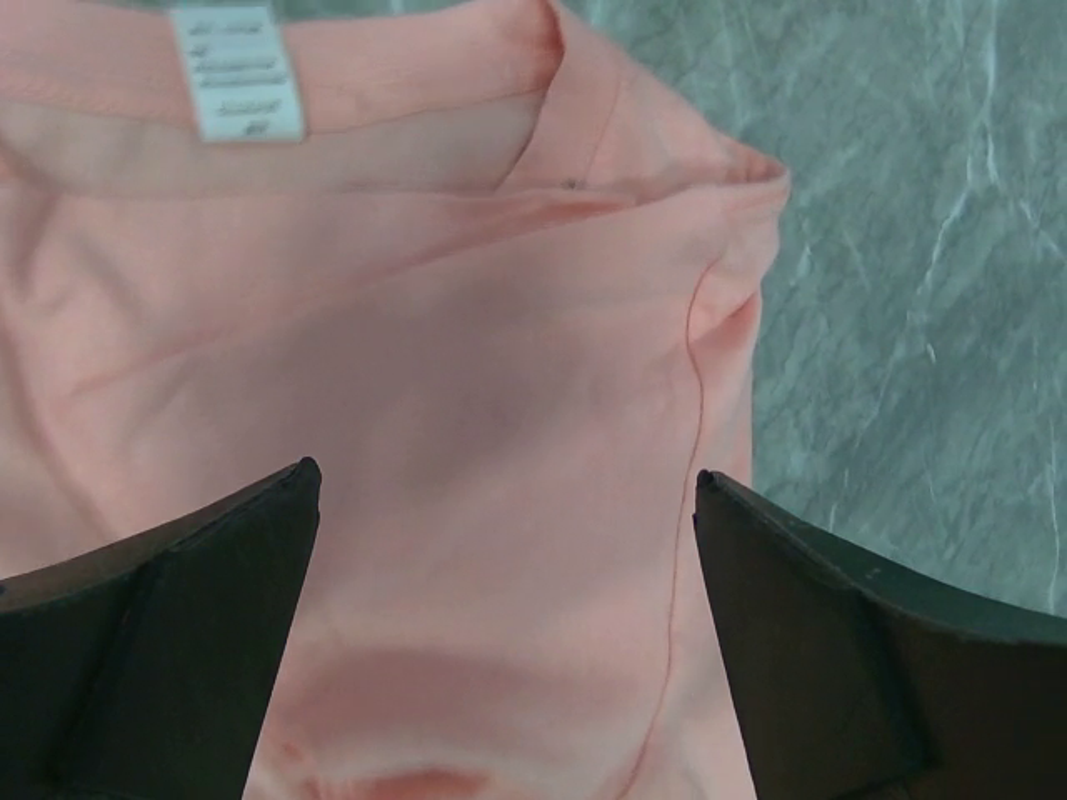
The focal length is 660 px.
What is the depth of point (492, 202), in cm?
20.1
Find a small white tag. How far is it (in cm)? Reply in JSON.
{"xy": [239, 70], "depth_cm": 17.0}
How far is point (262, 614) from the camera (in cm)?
12.0
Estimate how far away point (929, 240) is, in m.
0.279
